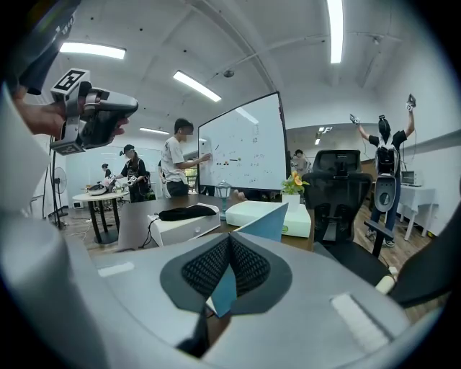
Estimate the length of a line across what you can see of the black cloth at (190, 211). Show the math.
Actual span ≈ 19.0 cm
Endpoints: (158, 217), (212, 208)
Span in pixels = √((212 - 158)² + (217 - 208)²) = 55 px
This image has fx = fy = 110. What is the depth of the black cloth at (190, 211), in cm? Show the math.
Distance from the camera = focal length × actual span / span in pixels = 110 × 19.0 / 55 = 38.0 cm
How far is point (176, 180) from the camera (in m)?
1.14
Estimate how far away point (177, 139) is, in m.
1.19
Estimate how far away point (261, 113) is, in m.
0.89
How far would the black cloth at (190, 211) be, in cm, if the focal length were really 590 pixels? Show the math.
Distance from the camera = focal length × actual span / span in pixels = 590 × 19.0 / 55 = 203.8 cm
